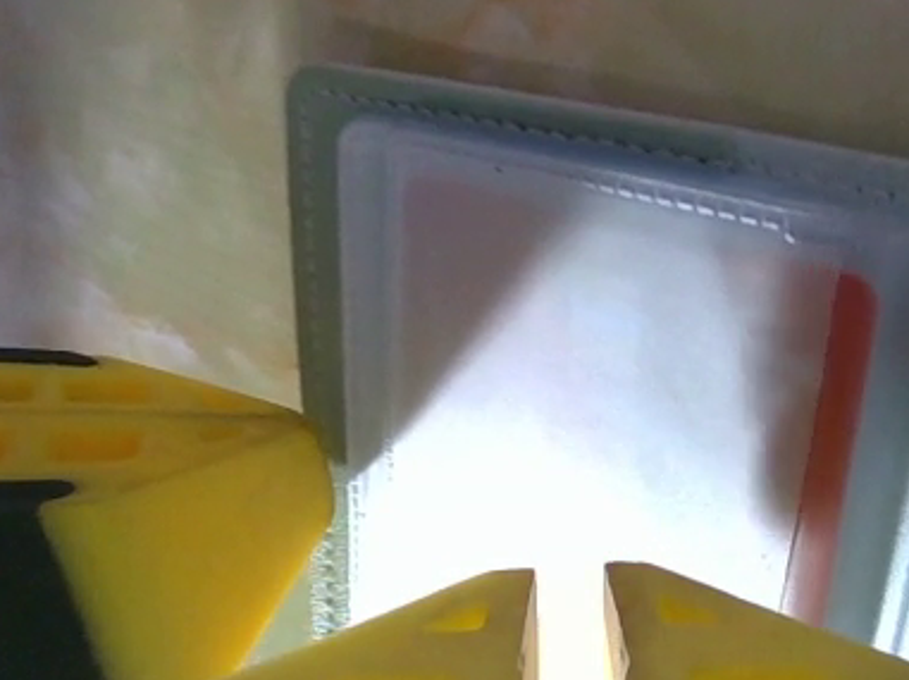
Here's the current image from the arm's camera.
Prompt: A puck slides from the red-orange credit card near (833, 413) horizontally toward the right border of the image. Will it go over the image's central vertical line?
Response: no

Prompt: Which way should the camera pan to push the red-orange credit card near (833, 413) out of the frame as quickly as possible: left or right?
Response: left

